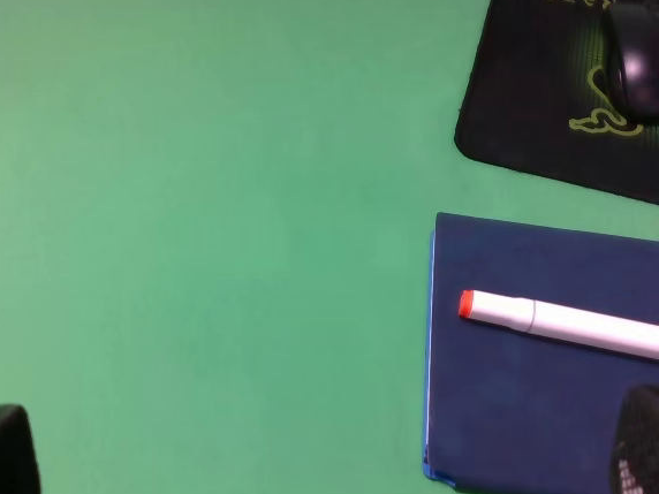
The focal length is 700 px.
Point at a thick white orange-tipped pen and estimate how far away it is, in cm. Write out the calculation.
Pixel: (532, 317)
Opposite edges: (557, 339), (564, 306)
Size in pixels = sqrt((564 - 557)^2 + (339 - 306)^2) = 34 px
Actual size ≈ 1.8 cm
Depth = focal length * actual size / size in pixels = 700 * 1.8 / 34 = 37.1 cm
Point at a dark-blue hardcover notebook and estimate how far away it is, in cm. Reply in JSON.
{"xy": [522, 410], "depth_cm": 36.4}
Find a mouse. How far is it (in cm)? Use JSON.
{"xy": [629, 23], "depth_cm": 49.5}
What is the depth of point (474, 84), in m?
0.499
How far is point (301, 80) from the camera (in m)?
0.498
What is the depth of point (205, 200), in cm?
44.0
